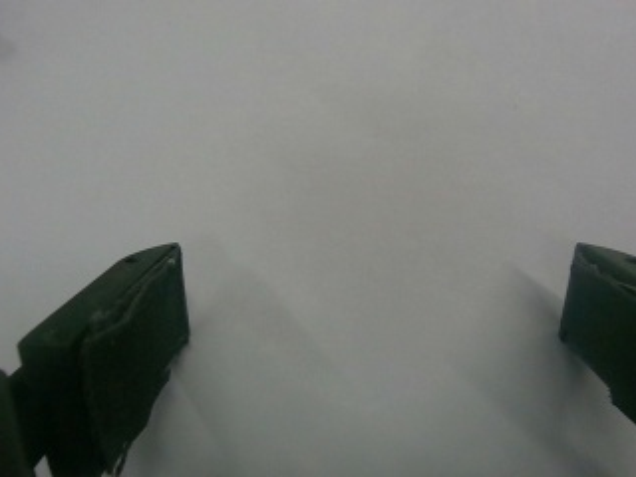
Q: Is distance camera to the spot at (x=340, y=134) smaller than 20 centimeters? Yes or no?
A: Yes
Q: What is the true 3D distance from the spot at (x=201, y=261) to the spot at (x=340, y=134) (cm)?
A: I'd say 5.6 centimeters.
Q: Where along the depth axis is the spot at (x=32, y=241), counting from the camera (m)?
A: The camera is 0.118 meters from the spot at (x=32, y=241).
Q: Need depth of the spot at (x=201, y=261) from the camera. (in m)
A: About 0.114 meters from the camera.
